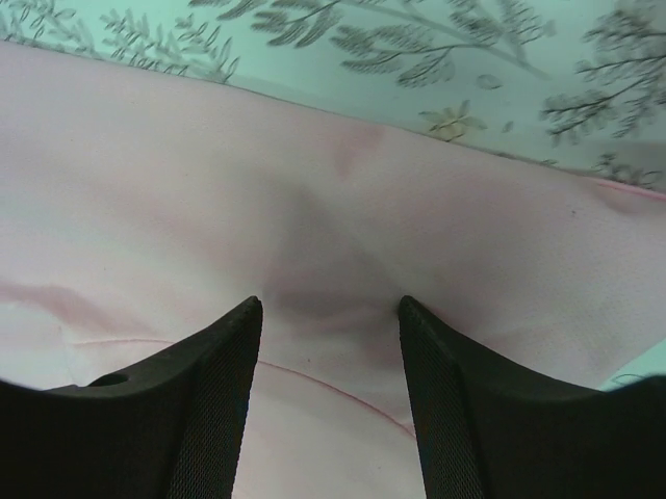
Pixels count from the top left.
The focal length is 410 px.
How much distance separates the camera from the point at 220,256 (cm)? 16.3cm.
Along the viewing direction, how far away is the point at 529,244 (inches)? 5.1in.
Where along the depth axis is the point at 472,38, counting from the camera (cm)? 11.8cm.
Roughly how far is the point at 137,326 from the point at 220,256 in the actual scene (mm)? 59mm.
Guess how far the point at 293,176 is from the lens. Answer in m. 0.145m.
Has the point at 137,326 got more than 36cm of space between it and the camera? No.
